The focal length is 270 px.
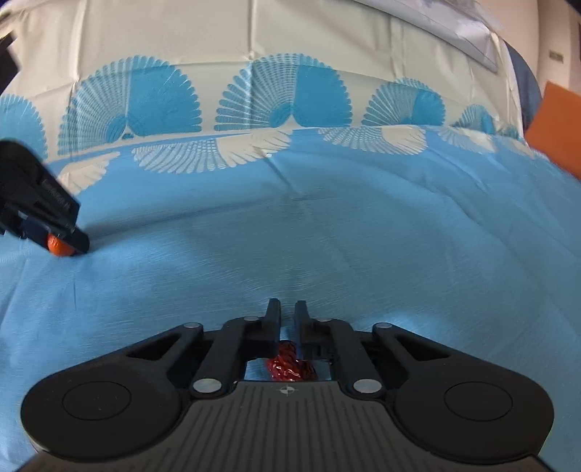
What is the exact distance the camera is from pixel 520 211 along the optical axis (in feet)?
0.94

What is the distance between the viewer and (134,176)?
326 millimetres

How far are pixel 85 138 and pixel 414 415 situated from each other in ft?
1.76

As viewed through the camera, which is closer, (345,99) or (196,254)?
(196,254)

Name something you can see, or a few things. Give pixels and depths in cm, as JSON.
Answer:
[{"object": "red date", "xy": [289, 367], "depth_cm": 11.3}]

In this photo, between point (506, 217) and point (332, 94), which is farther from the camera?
point (332, 94)

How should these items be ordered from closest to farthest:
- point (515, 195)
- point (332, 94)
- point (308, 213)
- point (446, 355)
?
point (446, 355) → point (308, 213) → point (515, 195) → point (332, 94)

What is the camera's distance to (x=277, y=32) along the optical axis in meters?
0.39

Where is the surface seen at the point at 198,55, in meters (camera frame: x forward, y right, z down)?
(0.368, -0.155, -0.323)

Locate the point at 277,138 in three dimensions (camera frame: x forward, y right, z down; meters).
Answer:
(0.429, -0.019, -0.175)

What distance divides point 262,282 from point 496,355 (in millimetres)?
168

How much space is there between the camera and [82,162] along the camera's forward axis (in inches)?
14.06

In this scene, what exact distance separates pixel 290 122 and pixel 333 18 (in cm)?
25.2

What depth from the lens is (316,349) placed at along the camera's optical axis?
0.309ft

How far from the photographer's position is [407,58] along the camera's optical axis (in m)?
0.48

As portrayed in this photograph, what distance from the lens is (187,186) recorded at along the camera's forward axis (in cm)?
29.7

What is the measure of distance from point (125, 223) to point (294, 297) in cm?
18.5

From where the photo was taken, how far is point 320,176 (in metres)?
0.32
